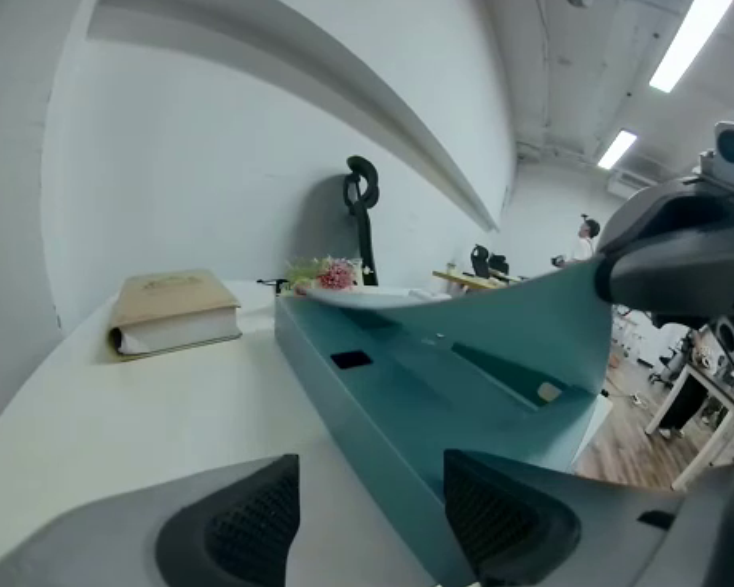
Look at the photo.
> Camera distance of the spot at (369, 449)? Tell me briefly.
12 centimeters, roughly.
> Estimate the camera's range to the spot at (300, 543). Tell me briefly.
Roughly 9 centimeters.
> Is the spot at (438, 131) nearer than 50 centimeters to the camera or not?
No.
> In this image, which is closer: the spot at (482, 131) or the spot at (334, 236)? Tell me briefly.
The spot at (334, 236) is in front.
> Which is closest to the camera between the spot at (225, 511) and the spot at (307, 136)? Tell me briefly.
Should be the spot at (225, 511).
